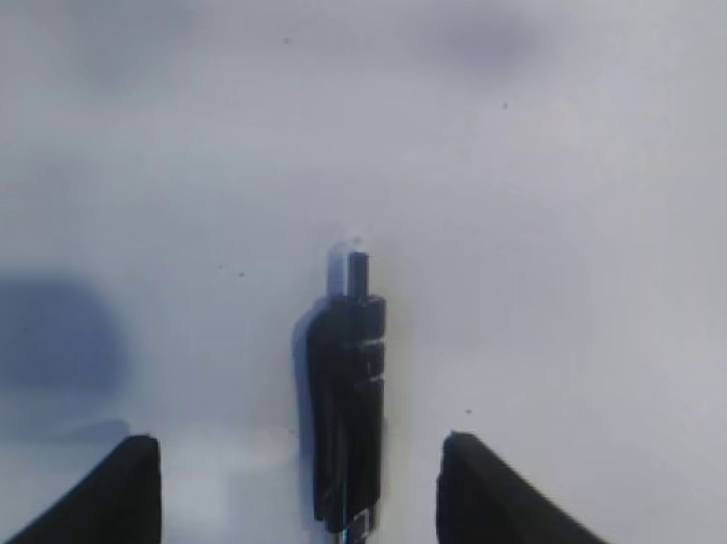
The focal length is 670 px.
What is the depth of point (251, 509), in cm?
14.3
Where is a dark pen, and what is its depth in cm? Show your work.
Position in the image: (344, 339)
Endpoints: (314, 454), (380, 455)
Apparent span = sqrt((380 - 314)^2 + (455 - 454)^2) = 66 px
Real span: about 1.3 cm
Distance from the camera = focal length * real span / apparent span = 670 * 1.3 / 66 = 13.2 cm
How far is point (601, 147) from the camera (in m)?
0.13
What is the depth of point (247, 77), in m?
0.13
